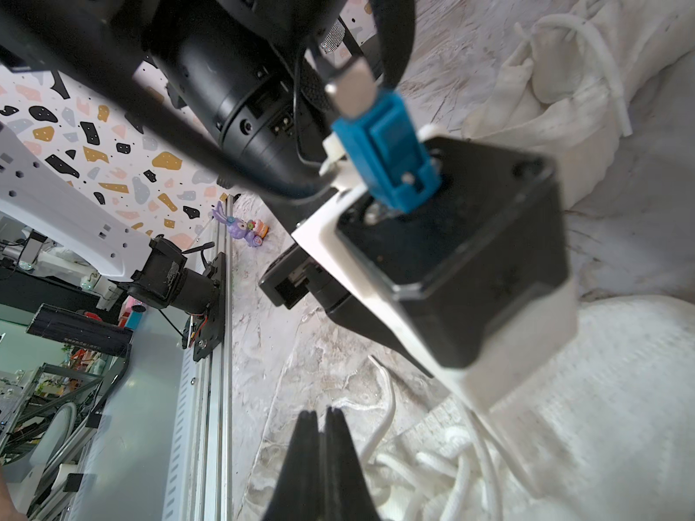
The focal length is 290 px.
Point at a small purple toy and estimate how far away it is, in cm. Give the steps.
Location: (251, 230)
Edge pixels: (211, 211), (263, 237)
Apparent span = √((263 - 211)² + (237 - 211)²) = 58 px
Physical span ≈ 8.8 cm
Depth = focal length · physical span / apparent span = 290 · 8.8 / 58 = 44.0 cm
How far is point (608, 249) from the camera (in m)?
0.165
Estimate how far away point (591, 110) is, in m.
0.152
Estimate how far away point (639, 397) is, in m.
0.113
